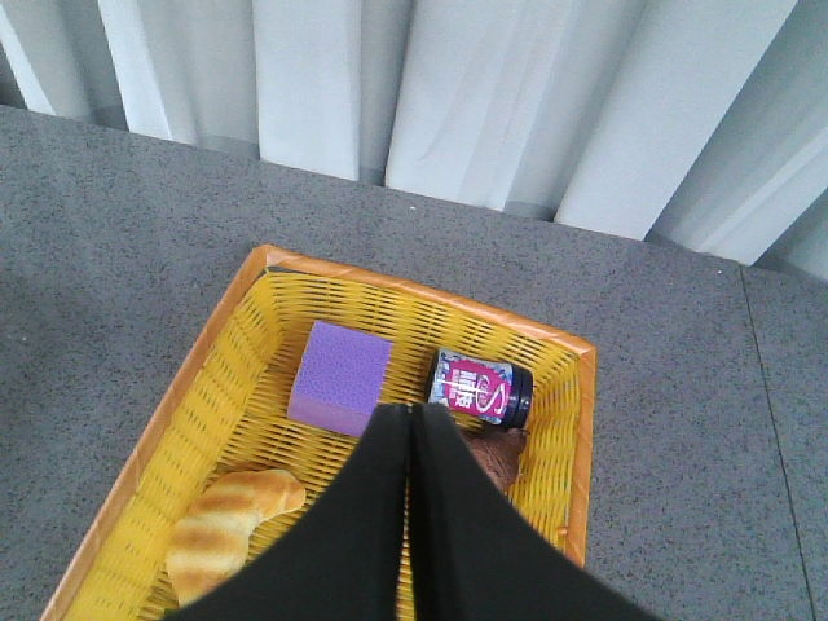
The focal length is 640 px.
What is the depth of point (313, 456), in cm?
47.9
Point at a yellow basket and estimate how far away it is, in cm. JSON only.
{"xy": [220, 421], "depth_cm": 46.0}
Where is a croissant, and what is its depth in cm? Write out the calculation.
Location: (211, 537)
Opposite edges: (196, 500), (248, 551)
Size in the image = sqrt((248 - 196)^2 + (551 - 500)^2) = 73 px
Physical size: about 4.6 cm
Depth = focal length * physical size / size in the image = 640 * 4.6 / 73 = 40.3 cm
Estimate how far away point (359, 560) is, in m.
0.065
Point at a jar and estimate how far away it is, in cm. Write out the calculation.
Location: (489, 391)
Opposite edges: (430, 378), (531, 400)
Size in the image = sqrt((531 - 430)^2 + (400 - 378)^2) = 103 px
Physical size: about 8.0 cm
Depth = focal length * physical size / size in the image = 640 * 8.0 / 103 = 49.7 cm
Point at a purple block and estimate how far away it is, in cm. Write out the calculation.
Location: (340, 375)
Opposite edges: (326, 427), (353, 330)
Size in the image = sqrt((353 - 326)^2 + (427 - 330)^2) = 101 px
Physical size: about 7.4 cm
Depth = focal length * physical size / size in the image = 640 * 7.4 / 101 = 46.9 cm
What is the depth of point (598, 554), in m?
0.479
